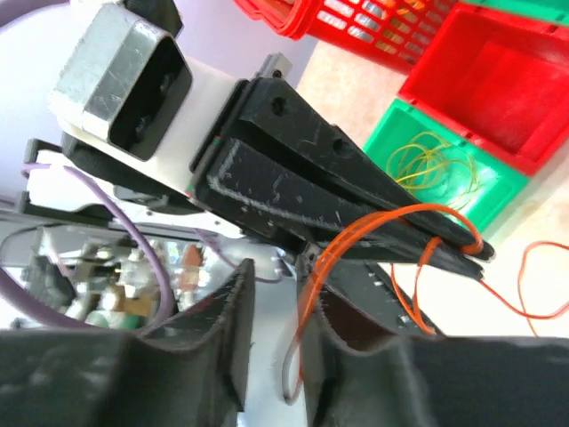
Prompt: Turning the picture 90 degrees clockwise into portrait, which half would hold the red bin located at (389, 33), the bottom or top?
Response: Bottom.

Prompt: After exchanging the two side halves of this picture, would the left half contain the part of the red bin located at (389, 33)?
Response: Yes.

